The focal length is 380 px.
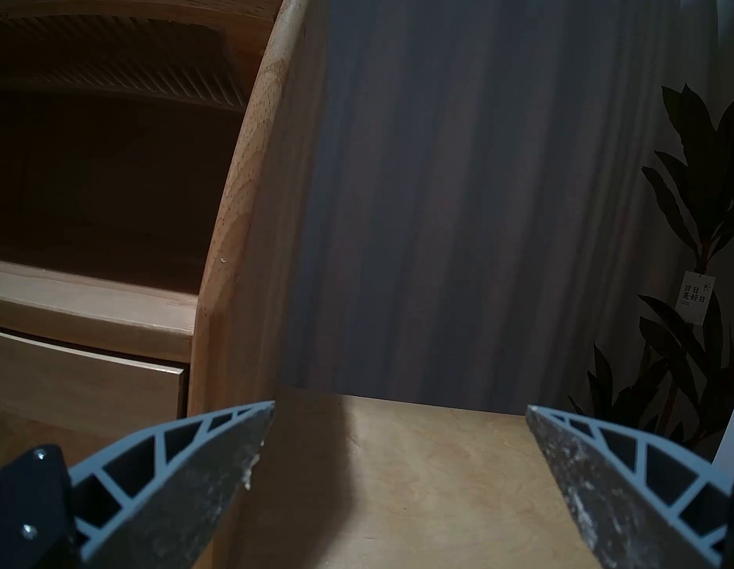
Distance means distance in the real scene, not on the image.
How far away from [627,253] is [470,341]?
57.2cm

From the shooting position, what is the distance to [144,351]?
0.15 metres

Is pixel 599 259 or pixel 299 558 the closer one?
pixel 299 558

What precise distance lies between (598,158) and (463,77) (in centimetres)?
46.2

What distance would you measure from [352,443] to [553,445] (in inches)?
13.87

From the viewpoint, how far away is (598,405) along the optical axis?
3.343ft

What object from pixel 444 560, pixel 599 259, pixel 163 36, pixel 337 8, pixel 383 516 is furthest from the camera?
pixel 599 259

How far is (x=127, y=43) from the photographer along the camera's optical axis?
9.29 inches

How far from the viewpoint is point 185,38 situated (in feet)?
0.73

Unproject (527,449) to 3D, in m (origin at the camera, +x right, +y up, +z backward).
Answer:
(0.203, -0.211, -0.450)

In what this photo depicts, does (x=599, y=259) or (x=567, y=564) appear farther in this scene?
(x=599, y=259)

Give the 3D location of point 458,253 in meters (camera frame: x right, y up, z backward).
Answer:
(0.252, 0.090, -1.048)

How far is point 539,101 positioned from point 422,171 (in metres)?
0.40

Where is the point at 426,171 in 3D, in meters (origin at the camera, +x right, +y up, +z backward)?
(0.158, 0.307, -1.020)

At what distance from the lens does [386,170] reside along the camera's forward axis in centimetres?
101.5

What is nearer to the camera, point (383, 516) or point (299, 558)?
point (299, 558)

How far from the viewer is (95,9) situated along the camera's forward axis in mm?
184

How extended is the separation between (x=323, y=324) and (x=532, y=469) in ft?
2.38

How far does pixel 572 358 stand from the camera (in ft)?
3.64

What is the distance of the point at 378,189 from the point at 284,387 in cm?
66.1

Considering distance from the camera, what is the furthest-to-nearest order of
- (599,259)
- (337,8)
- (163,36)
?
(599,259) > (337,8) > (163,36)

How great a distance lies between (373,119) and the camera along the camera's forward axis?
1.00 m

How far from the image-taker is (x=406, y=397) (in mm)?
1097
